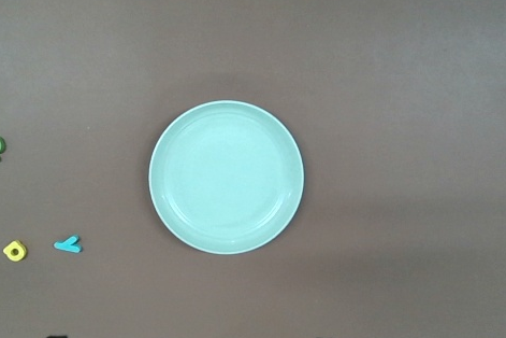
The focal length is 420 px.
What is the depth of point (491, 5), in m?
0.523
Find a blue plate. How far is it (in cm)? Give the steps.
Position in the image: (226, 172)
Endpoints: (149, 177), (303, 177)
Size in pixels = 303 − 149 = 154 px
Real size ≈ 19.8 cm
Depth = focal length × real size / size in pixels = 420 × 19.8 / 154 = 54.0 cm
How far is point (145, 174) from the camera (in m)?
0.556
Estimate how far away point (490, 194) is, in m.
0.569
